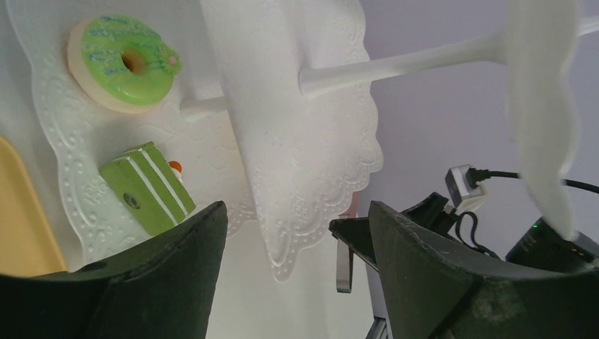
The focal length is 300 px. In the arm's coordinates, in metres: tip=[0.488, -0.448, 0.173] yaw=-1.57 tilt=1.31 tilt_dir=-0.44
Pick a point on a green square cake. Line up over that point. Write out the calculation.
Green square cake: at (138, 174)
Where the gripper would land: (274, 207)
Gap right in the picture ≈ -0.013 m
Gap up in the picture ≈ 0.025 m
Picture right, in the arm's axes = (cos(yaw), sin(yaw)) = (cos(-1.57), sin(-1.57)) = (0.001, -1.000)
Picture up, in the arm's axes = (-sin(yaw), cos(yaw)) = (1.000, 0.001)
Move = gap right · picture right + gap up · picture up = -0.013 · (0.001, -1.000) + 0.025 · (1.000, 0.001) = (0.025, 0.013) m
Target = tip + move = (0.488, -0.448) + (0.025, 0.013) = (0.513, -0.435) m
Length of the move = √(0.025² + 0.013²) = 0.028 m
Lined up to begin with (within 0.02 m)? 0.028 ≥ 0.02, so no
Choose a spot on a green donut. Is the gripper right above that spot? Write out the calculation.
Green donut: at (131, 63)
Where the gripper would land: (274, 207)
Gap right in the picture ≈ -0.024 m
Gap up in the picture ≈ 0.103 m
Picture right, in the arm's axes = (cos(yaw), sin(yaw)) = (cos(-1.57), sin(-1.57)) = (0.001, -1.000)
Picture up, in the arm's axes = (-sin(yaw), cos(yaw)) = (1.000, 0.001)
Move = gap right · picture right + gap up · picture up = -0.024 · (0.001, -1.000) + 0.103 · (1.000, 0.001) = (0.103, 0.024) m
Target = tip + move = (0.488, -0.448) + (0.103, 0.024) = (0.591, -0.424) m
Length of the move = √(0.103² + 0.024²) = 0.106 m
Lined up (within 0.02 m)? 0.106 ≥ 0.02, so no
